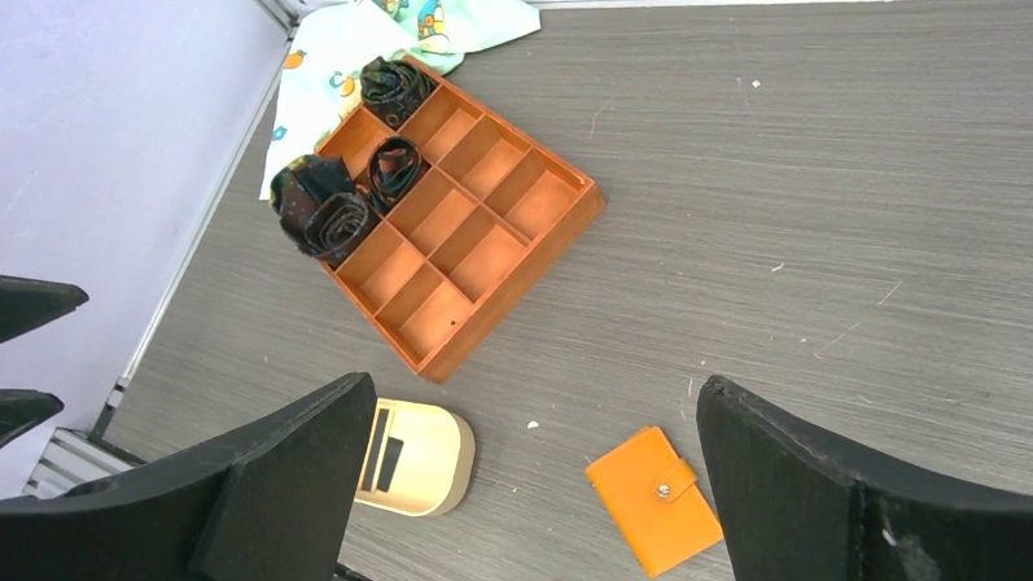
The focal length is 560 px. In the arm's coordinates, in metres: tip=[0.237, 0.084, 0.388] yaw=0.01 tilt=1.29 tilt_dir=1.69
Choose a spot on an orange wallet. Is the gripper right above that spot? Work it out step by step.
Orange wallet: at (643, 479)
Spot straight below the gripper: (681, 500)
Offset right in the image ≈ -0.030 m
Offset up in the image ≈ 0.018 m
Image right, in the arm's axes = (cos(yaw), sin(yaw)) = (cos(0.01), sin(0.01)) = (1.000, 0.010)
Image up, in the arm's axes = (-sin(yaw), cos(yaw)) = (-0.010, 1.000)
Move = offset right · image right + offset up · image up = -0.030 · (1.000, 0.010) + 0.018 · (-0.010, 1.000) = (-0.030, 0.018) m
Target = tip + move = (0.237, 0.084) + (-0.030, 0.018) = (0.207, 0.102) m
Length of the move = √((-0.030)² + 0.018²) = 0.035 m
Lined up (within 0.02 m)? 0.035 ≥ 0.02, so no
